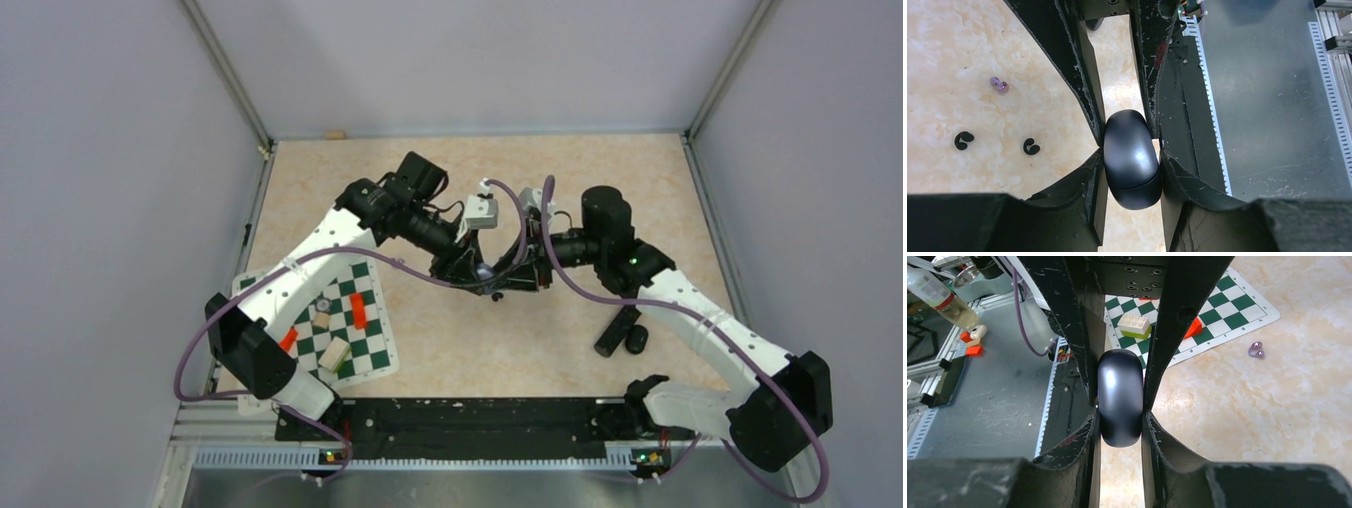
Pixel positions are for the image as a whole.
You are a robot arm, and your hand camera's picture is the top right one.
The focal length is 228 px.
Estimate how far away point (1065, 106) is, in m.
0.386
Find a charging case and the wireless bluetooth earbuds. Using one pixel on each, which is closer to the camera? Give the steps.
Charging case: pixel (1131, 157), depth: about 10.7 cm
Wireless bluetooth earbuds: pixel (999, 83), depth: about 34.3 cm
Compare the depths: 10.7 < 34.3
Closer: charging case
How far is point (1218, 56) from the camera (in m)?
0.492
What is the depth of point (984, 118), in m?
0.347
